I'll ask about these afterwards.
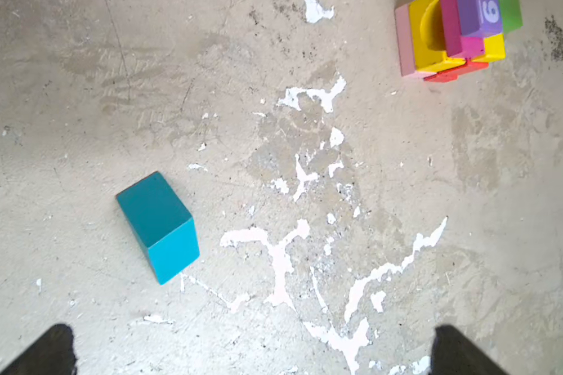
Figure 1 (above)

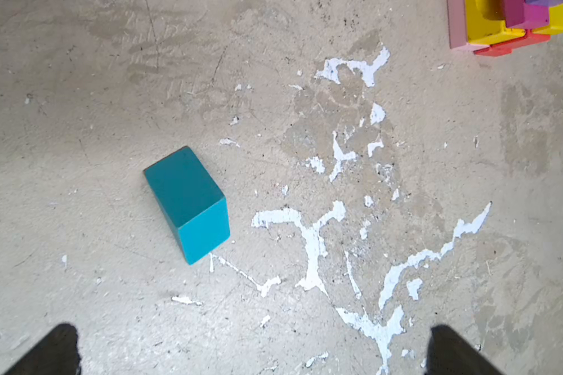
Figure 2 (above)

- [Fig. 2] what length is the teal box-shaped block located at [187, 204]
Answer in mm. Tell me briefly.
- around 57 mm
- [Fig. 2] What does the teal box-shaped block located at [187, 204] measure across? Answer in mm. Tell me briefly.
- Maybe 31 mm.
